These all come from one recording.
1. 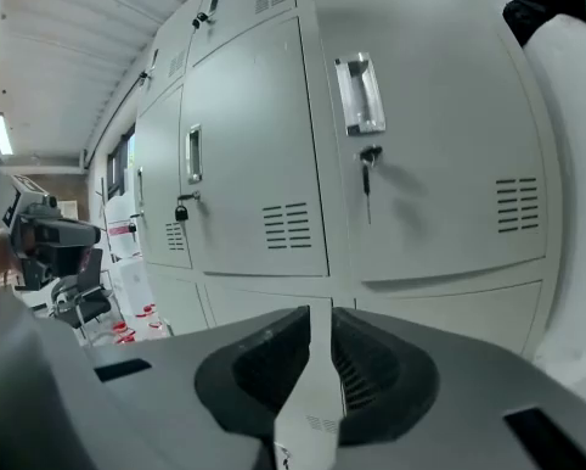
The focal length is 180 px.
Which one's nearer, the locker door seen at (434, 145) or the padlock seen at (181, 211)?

the locker door

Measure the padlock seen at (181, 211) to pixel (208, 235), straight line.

0.065 meters

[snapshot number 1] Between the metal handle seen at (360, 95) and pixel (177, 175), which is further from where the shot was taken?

pixel (177, 175)

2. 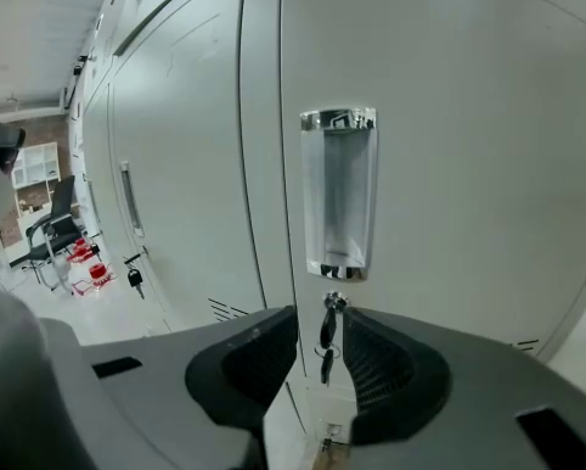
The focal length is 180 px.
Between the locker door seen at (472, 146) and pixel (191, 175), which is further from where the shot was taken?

pixel (191, 175)

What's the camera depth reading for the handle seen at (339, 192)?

0.111 meters

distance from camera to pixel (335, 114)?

0.093 meters

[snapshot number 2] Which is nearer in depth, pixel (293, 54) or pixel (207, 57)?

pixel (293, 54)

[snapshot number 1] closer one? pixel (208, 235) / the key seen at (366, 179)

the key seen at (366, 179)

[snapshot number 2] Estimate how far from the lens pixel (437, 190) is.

0.088 meters

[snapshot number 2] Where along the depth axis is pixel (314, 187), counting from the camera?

0.116 meters

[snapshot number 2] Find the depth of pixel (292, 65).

0.090 meters

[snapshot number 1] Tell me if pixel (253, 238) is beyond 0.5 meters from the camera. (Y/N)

N

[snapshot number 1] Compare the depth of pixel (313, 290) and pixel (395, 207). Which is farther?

pixel (313, 290)

